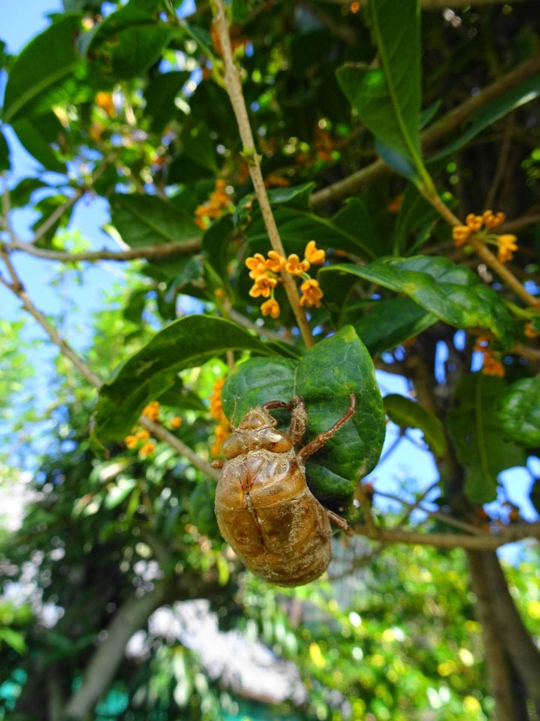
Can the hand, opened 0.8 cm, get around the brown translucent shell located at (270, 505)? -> No.
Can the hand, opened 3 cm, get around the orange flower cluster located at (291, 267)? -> Yes.
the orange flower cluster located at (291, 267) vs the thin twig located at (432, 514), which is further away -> The thin twig.
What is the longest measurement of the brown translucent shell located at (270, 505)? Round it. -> Roughly 3 cm.
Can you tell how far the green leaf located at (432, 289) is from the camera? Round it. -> Roughly 15 cm.
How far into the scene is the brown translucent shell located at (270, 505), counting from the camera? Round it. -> Roughly 14 cm.
